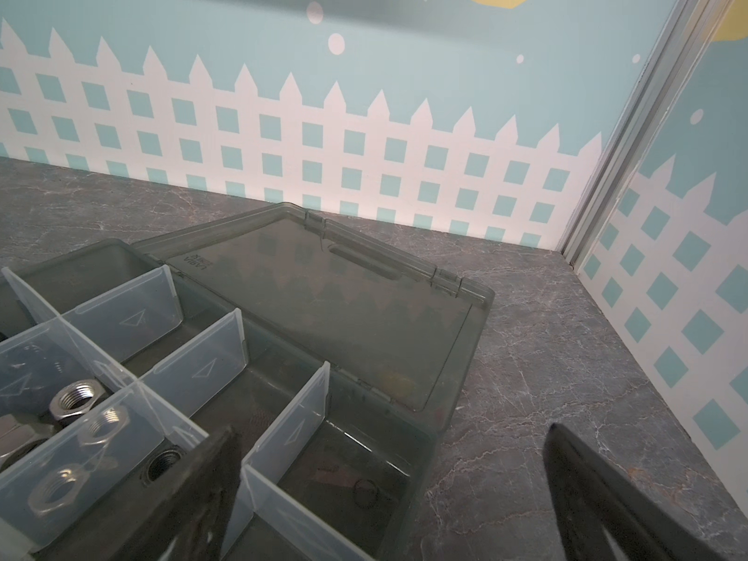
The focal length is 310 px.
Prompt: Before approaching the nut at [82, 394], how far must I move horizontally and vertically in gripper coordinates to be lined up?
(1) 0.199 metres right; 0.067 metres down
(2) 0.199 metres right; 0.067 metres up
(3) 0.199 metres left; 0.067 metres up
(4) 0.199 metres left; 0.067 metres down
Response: 4

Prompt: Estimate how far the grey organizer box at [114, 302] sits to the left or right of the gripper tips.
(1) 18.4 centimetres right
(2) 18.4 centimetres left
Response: 2

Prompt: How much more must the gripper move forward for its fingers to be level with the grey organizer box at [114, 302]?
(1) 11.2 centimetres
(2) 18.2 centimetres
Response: 1

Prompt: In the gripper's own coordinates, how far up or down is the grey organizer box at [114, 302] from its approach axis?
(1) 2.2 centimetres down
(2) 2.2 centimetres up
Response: 1

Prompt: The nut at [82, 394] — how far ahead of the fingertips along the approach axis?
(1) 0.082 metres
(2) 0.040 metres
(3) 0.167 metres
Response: 1

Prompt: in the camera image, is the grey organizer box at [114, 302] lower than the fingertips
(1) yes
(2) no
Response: 2

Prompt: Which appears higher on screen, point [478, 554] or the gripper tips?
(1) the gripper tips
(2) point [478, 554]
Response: 1

